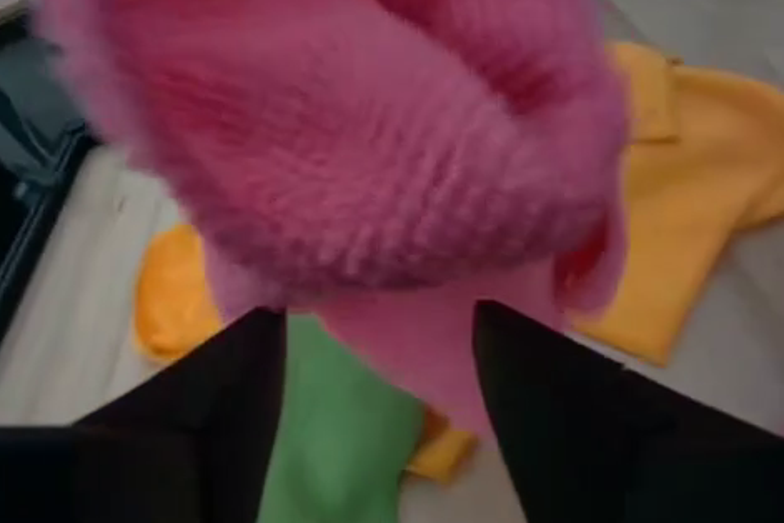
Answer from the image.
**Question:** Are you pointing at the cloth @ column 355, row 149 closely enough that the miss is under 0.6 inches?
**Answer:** No

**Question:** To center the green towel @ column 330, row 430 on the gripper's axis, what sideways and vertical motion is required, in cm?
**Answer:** 1.6 centimetres left; 12.3 centimetres down

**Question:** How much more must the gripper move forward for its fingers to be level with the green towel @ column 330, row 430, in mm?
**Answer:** ~118 millimetres

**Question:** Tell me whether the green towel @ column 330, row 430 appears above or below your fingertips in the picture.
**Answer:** Below

